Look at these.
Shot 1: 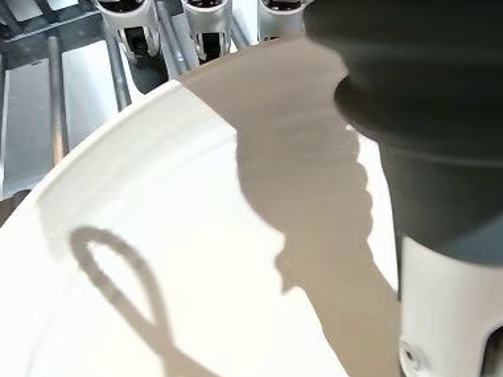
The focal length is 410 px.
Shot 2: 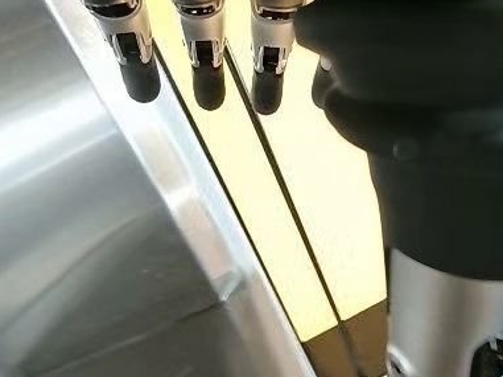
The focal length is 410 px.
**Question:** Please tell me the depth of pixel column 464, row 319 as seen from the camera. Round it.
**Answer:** 0.07m

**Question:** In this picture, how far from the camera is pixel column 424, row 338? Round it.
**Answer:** 0.08m

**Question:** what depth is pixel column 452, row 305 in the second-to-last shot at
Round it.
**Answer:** 0.06m

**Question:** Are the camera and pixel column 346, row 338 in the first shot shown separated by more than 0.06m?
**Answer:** Yep

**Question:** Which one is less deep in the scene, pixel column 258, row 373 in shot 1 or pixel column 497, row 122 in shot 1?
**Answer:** Pixel column 497, row 122 in shot 1

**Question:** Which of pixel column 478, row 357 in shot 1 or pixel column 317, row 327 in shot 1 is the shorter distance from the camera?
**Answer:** Pixel column 478, row 357 in shot 1

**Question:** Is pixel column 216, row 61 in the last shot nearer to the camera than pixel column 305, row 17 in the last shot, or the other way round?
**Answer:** Pixel column 305, row 17 in the last shot

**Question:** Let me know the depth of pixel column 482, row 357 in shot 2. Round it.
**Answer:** 0.07m

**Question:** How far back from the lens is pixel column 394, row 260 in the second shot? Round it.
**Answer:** 0.07m

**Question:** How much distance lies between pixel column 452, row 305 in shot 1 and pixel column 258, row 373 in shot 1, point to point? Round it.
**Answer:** 0.06m

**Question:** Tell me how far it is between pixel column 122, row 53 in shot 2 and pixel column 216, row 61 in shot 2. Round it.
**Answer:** 0.03m

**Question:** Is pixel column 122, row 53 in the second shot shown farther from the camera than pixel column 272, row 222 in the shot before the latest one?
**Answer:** Yep

